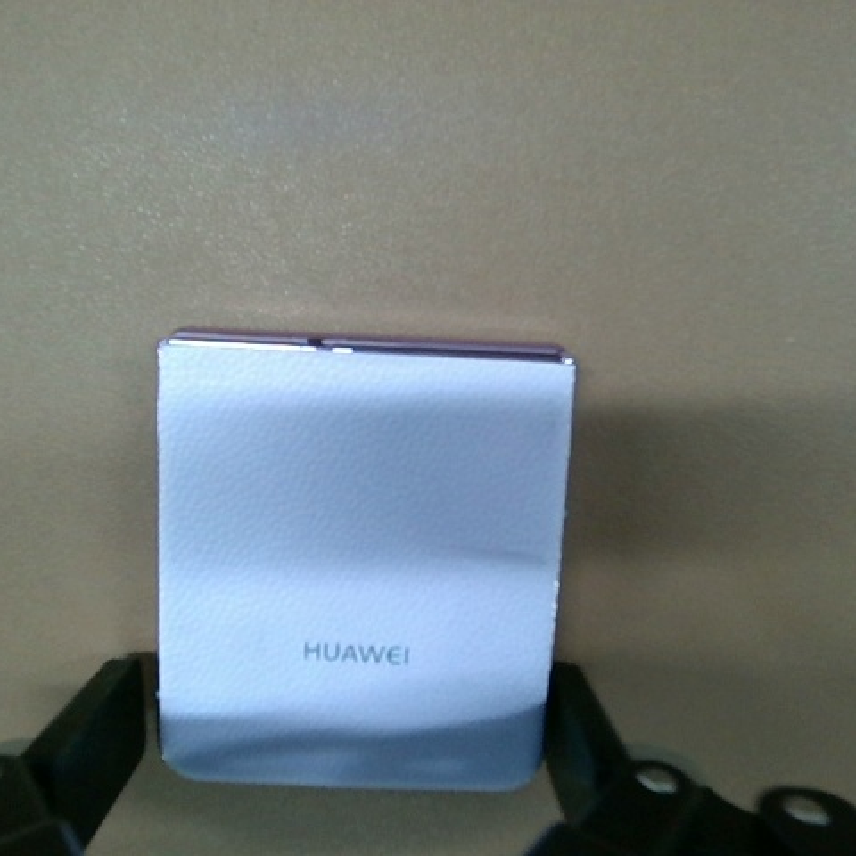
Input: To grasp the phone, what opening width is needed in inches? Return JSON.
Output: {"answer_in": 2.9}
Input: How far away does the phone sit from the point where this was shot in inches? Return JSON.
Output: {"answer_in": 5.0}
